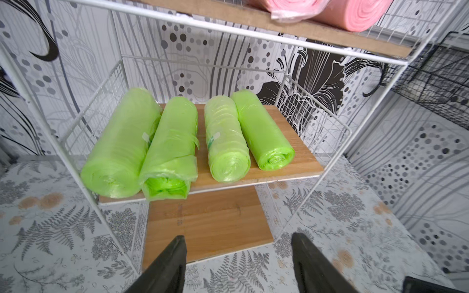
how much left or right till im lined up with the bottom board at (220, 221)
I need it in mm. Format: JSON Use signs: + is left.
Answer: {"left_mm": 41}
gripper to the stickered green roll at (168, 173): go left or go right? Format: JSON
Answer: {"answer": "left"}
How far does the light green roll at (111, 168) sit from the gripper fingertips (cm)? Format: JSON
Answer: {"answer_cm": 12.7}
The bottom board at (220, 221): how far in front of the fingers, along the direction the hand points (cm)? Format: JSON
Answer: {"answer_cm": 22.7}
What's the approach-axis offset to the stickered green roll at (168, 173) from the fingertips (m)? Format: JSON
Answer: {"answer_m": 0.059}
